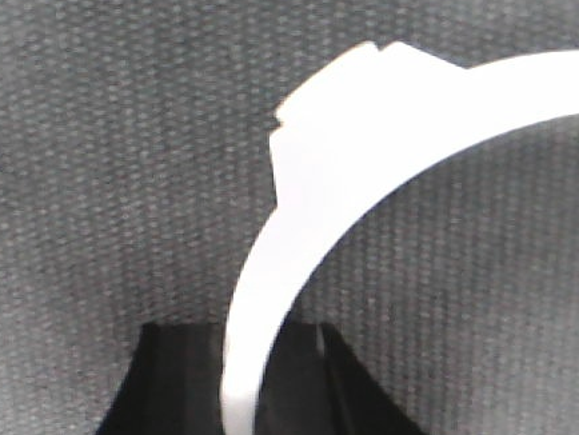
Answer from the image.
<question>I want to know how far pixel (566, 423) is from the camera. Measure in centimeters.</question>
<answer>I'd estimate 12.5 cm.</answer>
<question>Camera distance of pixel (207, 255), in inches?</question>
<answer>Depth: 4.3 in.</answer>
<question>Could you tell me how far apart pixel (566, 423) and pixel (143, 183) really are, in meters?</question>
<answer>Best guess: 0.086 m.</answer>
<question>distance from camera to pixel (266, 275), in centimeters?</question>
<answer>Somewhere near 10.1 cm.</answer>
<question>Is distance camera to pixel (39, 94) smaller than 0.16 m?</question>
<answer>yes</answer>
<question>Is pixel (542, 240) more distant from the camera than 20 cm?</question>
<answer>no</answer>
